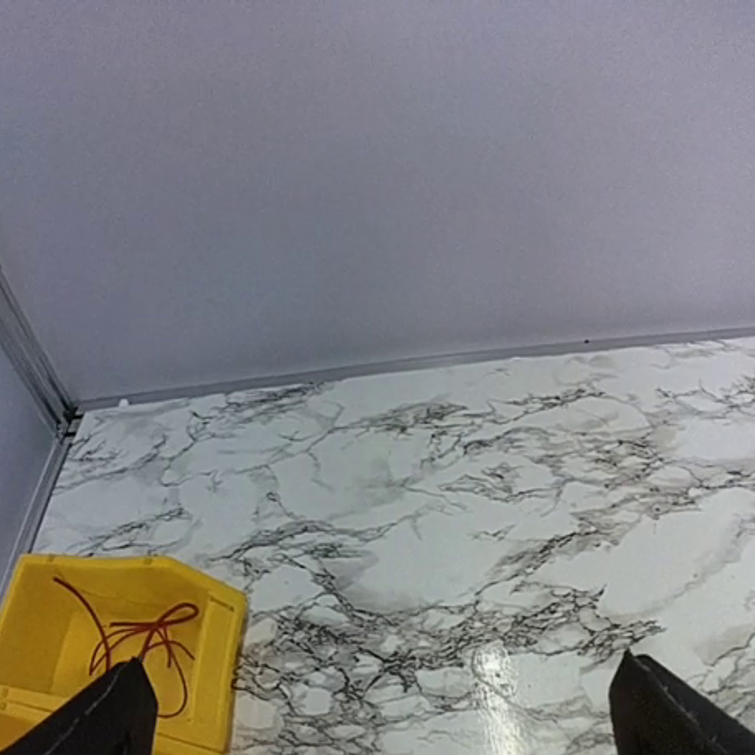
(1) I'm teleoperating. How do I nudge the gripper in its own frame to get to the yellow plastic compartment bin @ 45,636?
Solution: 26.6 centimeters to the left, then 23.1 centimeters down, then 19.5 centimeters forward.
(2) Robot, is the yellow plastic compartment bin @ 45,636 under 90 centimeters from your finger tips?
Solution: Yep.
